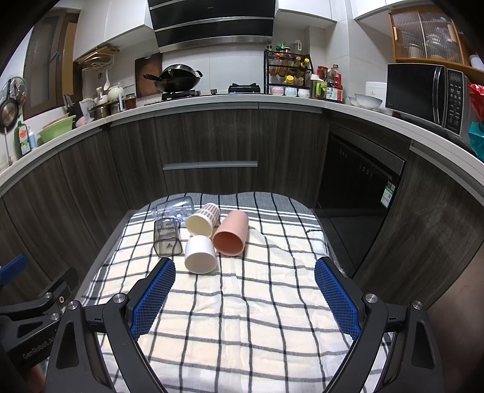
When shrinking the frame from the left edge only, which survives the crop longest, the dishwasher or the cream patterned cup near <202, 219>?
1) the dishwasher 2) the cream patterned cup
1

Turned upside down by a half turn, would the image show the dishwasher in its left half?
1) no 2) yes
2

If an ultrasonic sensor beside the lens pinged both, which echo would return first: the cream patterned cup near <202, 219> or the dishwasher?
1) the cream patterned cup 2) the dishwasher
1

